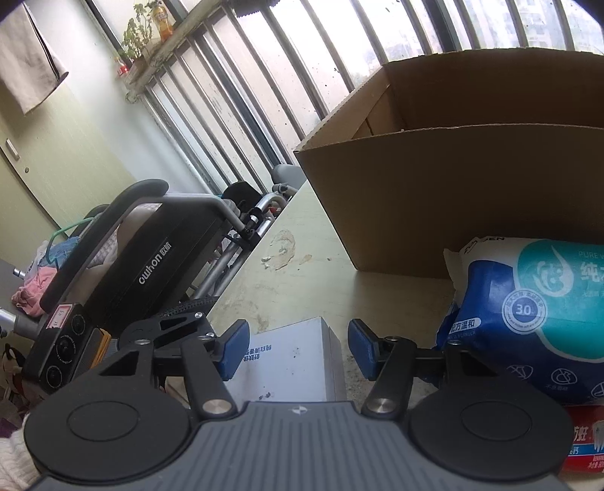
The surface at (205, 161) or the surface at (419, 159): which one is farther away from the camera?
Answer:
It's the surface at (205, 161).
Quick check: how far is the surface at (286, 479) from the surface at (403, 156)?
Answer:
Best guess: 140mm.
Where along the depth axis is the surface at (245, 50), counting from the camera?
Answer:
It's 707mm away.
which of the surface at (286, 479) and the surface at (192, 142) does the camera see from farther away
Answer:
The surface at (192, 142), by depth.
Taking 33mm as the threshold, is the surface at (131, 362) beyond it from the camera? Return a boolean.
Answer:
True
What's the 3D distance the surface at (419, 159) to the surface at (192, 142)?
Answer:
My estimate is 1374mm.
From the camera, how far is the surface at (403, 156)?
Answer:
Estimated at 130mm.
